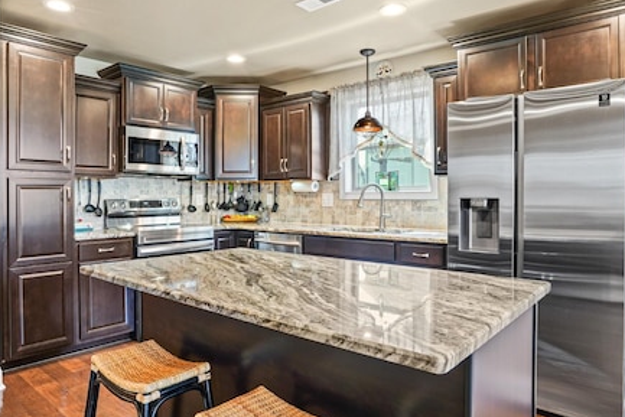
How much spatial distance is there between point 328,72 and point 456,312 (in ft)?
12.7

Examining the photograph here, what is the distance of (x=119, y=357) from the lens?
5.70ft

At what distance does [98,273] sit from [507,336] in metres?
1.49

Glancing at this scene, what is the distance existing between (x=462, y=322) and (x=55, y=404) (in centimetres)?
262

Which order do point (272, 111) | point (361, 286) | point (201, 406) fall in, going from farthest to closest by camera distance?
point (272, 111) → point (201, 406) → point (361, 286)

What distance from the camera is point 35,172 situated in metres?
3.27

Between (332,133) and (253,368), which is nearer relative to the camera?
(253,368)

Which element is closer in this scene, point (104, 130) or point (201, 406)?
point (201, 406)

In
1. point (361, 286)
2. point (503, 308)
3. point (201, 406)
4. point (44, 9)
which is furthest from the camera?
point (44, 9)

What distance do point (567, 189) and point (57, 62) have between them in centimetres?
352

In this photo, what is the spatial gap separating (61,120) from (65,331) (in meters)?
1.58

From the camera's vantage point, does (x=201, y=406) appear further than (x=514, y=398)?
Yes

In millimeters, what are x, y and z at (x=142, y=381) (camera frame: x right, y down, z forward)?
(-558, 566, 1514)

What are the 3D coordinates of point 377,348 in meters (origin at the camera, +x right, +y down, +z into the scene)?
(0.13, 0.29, 0.96)

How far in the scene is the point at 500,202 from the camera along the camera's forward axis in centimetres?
274

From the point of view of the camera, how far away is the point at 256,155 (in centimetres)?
478

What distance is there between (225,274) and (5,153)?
7.56 ft

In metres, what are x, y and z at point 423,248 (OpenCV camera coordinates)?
(0.78, 0.28, 3.24)

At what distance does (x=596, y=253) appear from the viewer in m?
2.41

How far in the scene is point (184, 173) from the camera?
4.40 meters

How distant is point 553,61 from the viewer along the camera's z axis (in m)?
2.89

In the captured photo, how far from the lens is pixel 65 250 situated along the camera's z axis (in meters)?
3.45

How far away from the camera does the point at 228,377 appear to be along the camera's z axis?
177cm
